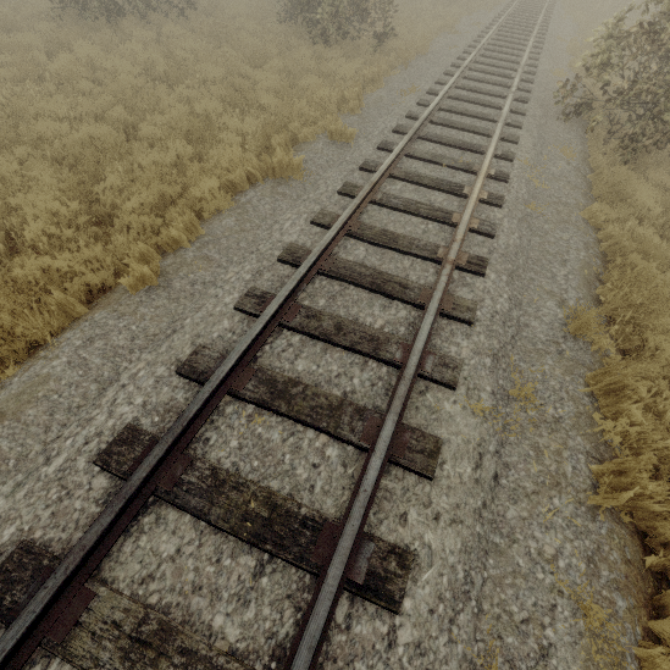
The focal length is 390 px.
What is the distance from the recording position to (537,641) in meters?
2.61

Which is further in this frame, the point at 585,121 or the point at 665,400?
the point at 585,121

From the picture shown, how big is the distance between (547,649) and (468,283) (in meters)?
3.70

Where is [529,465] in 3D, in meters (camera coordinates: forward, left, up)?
(3.50, -1.77, -1.19)

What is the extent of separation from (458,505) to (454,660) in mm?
990

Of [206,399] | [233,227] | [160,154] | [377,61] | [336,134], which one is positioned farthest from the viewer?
[377,61]

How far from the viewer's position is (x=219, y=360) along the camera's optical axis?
12.3ft

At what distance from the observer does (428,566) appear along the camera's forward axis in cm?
273

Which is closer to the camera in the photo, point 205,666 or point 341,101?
point 205,666

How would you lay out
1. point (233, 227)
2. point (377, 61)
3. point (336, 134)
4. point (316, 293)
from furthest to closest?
point (377, 61), point (336, 134), point (233, 227), point (316, 293)

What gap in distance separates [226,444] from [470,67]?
13530 mm

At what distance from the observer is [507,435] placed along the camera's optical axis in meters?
3.62

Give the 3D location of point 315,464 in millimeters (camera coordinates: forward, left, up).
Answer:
(3191, 160, -1073)

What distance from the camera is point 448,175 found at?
7.08 m

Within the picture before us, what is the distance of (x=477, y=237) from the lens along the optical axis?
5.76m

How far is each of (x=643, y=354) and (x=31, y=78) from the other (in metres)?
13.3

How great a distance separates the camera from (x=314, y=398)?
3564 mm

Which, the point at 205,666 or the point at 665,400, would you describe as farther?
the point at 665,400

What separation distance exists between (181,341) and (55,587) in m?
2.22

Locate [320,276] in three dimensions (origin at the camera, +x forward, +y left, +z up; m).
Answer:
(4.85, 0.18, 0.72)

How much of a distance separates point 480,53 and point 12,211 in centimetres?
1450

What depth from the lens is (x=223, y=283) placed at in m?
4.70

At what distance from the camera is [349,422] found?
3420 mm
